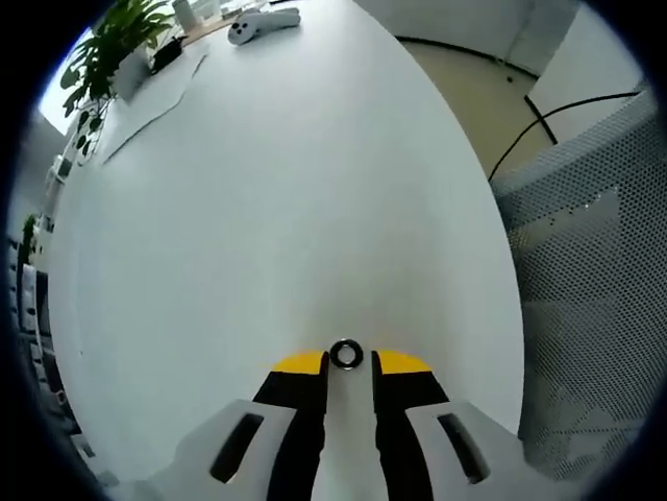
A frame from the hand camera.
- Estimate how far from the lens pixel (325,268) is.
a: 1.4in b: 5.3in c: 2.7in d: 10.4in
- b: 5.3in
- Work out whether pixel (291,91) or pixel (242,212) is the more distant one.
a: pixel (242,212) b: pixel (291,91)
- b: pixel (291,91)
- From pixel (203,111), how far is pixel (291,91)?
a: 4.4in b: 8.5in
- a: 4.4in
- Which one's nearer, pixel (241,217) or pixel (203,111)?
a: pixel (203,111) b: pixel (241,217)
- b: pixel (241,217)
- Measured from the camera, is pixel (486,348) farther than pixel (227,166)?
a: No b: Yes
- a: No
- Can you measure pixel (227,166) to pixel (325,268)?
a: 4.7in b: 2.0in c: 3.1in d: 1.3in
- a: 4.7in
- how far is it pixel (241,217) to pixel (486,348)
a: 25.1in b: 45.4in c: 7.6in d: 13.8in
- c: 7.6in
